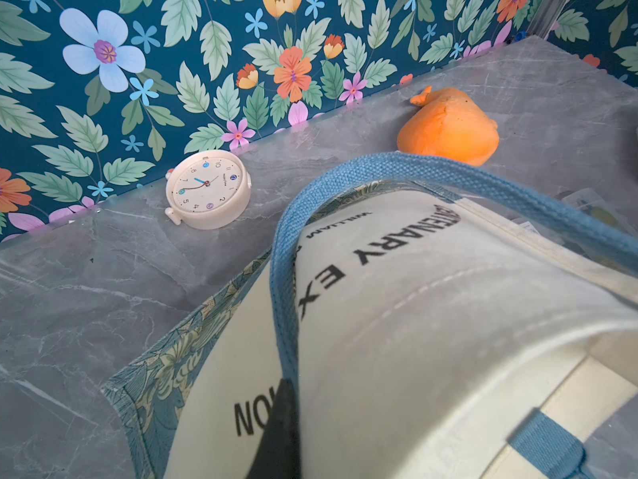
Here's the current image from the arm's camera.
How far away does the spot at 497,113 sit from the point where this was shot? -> Close to 50.7 cm.
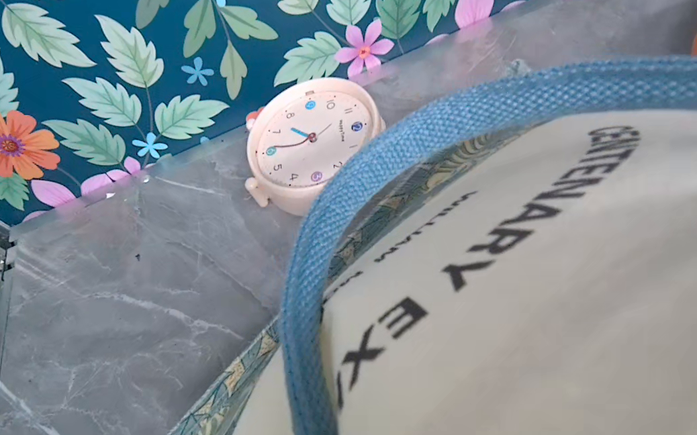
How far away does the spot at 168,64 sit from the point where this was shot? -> Close to 45.1 cm.
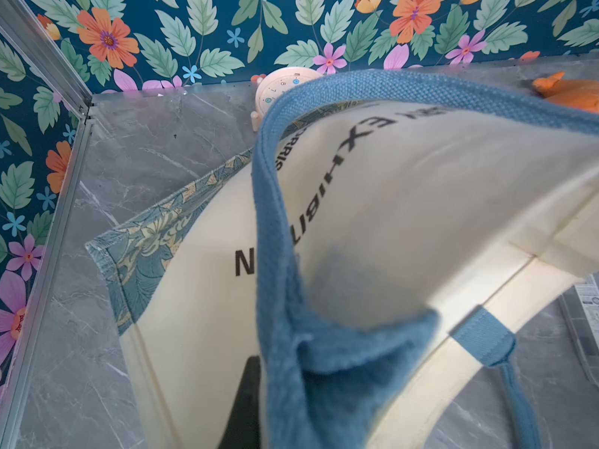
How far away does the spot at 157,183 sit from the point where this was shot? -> Close to 37.2 cm.
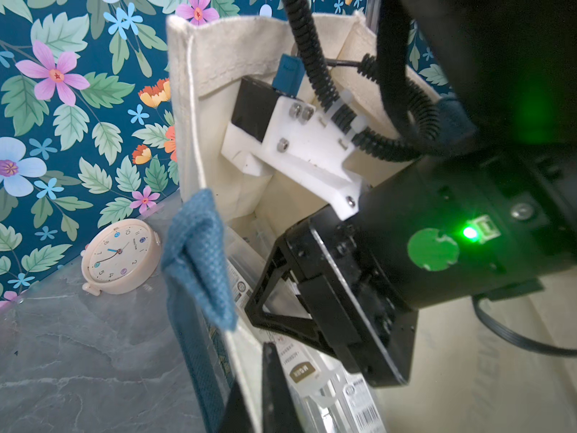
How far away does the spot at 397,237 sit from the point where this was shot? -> Close to 10.0 cm.
